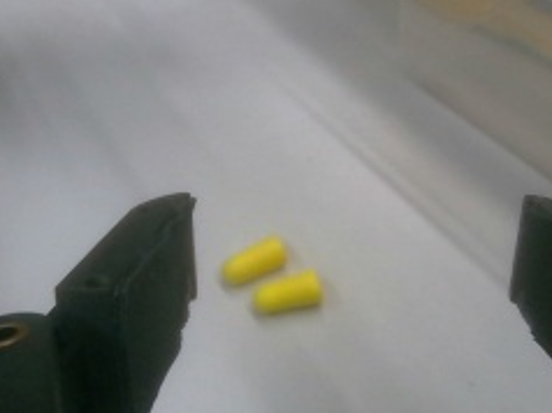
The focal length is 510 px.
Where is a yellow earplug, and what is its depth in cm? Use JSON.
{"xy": [263, 258], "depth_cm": 19.1}
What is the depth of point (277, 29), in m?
0.307
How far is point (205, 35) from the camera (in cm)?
30.4
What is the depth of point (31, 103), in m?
0.267
